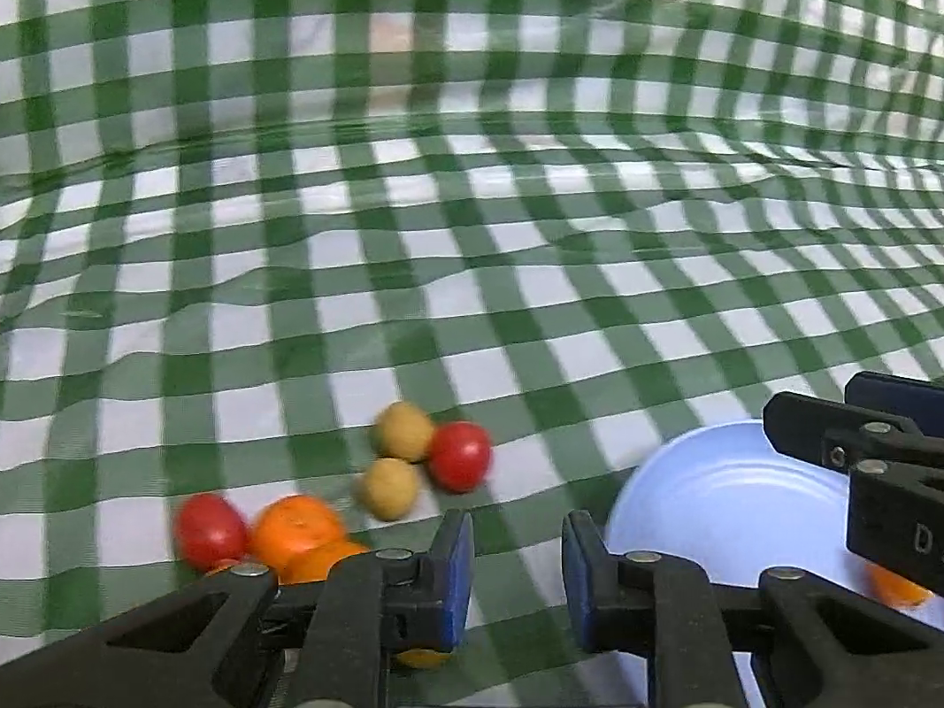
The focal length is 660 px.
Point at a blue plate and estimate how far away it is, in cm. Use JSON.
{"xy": [717, 496], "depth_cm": 30.8}
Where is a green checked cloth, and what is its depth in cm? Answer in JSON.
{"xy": [580, 117], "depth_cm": 55.8}
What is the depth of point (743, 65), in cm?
57.8
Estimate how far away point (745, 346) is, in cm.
39.8
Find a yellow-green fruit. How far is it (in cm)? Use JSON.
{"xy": [403, 429], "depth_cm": 29.8}
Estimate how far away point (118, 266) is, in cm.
34.6
